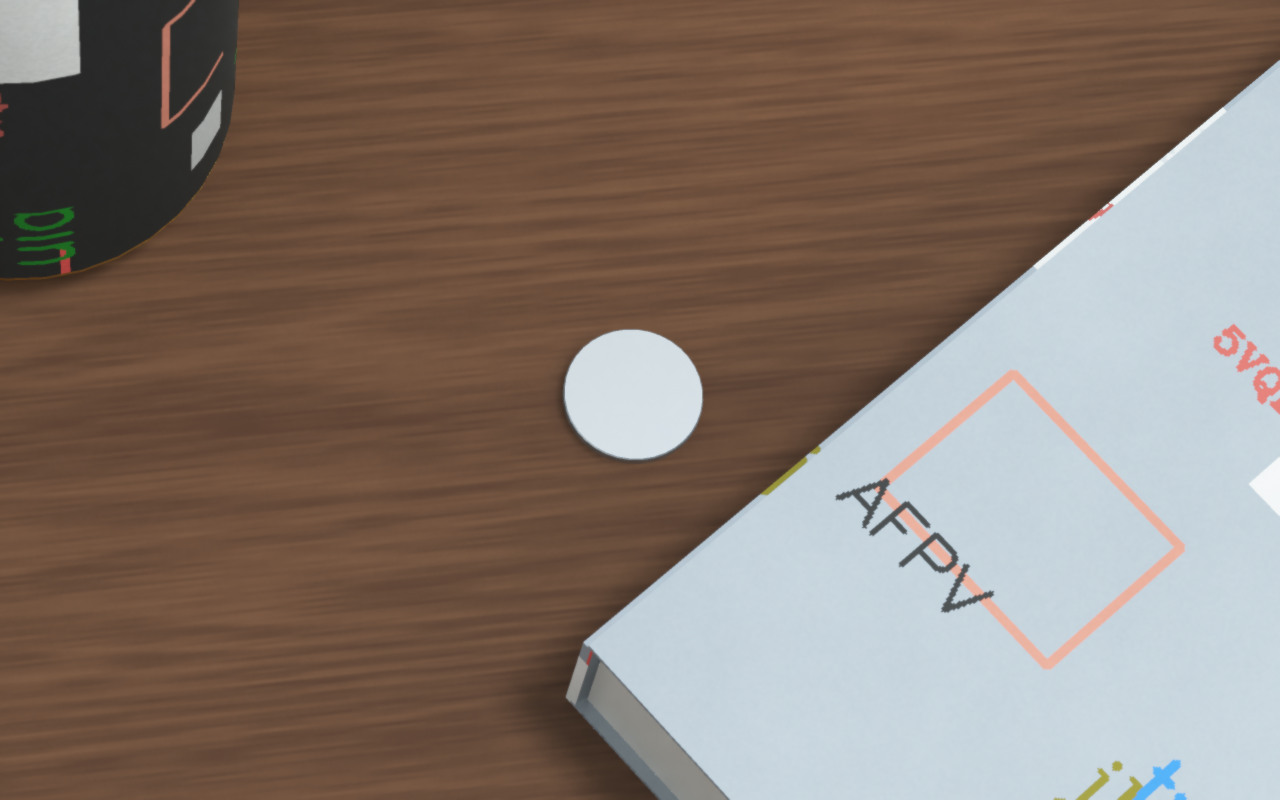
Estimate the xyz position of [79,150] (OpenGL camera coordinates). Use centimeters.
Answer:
(-7.9, 3.5, -59.1)

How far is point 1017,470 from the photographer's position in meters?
0.614

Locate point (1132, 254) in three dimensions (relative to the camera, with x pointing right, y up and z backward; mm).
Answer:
(74, 22, -629)

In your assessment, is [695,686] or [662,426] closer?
[695,686]

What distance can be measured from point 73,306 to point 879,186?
0.128m

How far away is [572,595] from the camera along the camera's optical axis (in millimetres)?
630

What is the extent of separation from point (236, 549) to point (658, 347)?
0.072m

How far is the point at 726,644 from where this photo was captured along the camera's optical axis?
0.600 m

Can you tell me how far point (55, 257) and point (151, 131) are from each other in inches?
1.39

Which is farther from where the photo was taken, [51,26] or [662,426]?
[662,426]

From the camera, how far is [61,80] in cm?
56.8

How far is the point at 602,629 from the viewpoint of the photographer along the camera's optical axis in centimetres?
60.0

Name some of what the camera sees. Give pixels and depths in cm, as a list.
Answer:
- coin [632, 396]: 64.0 cm

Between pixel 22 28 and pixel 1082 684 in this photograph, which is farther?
pixel 1082 684

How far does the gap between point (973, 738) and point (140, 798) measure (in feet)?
0.400

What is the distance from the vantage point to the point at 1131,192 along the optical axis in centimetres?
63.3

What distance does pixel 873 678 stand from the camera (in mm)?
600

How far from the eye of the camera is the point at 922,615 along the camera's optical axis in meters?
0.605
